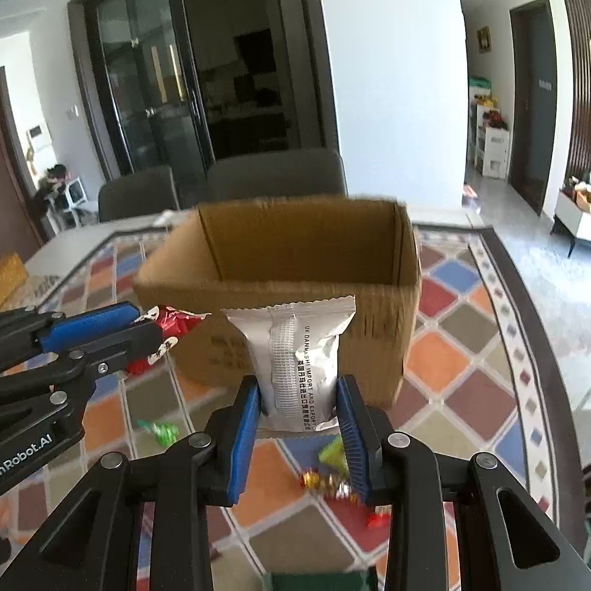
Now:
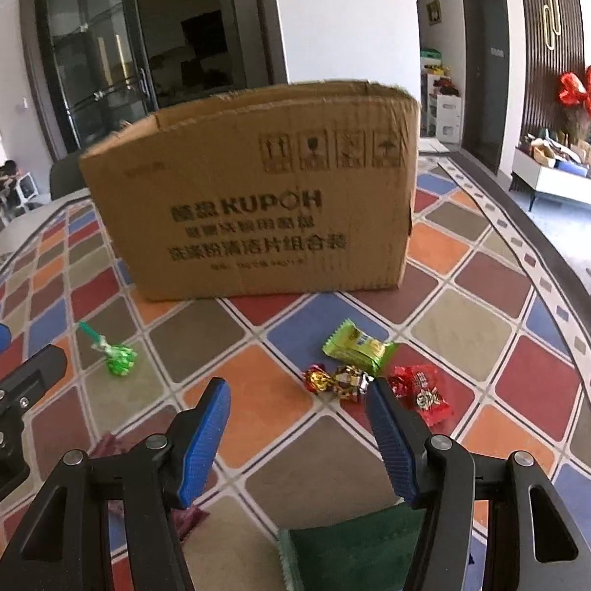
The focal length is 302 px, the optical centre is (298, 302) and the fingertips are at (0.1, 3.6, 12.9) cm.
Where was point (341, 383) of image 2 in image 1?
[326, 485]
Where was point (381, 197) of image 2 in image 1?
[378, 356]
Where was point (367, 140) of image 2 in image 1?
[368, 321]
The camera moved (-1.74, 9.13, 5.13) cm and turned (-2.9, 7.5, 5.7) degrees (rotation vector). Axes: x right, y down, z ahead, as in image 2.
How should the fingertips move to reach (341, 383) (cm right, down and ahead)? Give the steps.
Same point in image 1: (326, 485)
Lens distortion: too large to triangulate
Depth ≈ 16.8 cm
Right of the camera ≈ 2.5 cm
Down from the camera ≈ 4.7 cm
Offset = (right, down, depth) − fingertips = (2.5, 4.7, 16.8) − (0.1, 3.6, 12.9) = (2.4, 1.1, 3.9) cm
Between the fingers? no
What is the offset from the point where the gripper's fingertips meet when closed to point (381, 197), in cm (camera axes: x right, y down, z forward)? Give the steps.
Same point in image 1: (378, 356)
Lens distortion: too large to triangulate
Depth ≈ 17.6 cm
Right of the camera ≈ 5.2 cm
Down from the camera ≈ -6.6 cm
Offset = (right, down, depth) − fingertips = (5.2, -6.6, 17.6) − (0.1, 3.6, 12.9) = (5.1, -10.2, 4.7) cm
Between the fingers? no
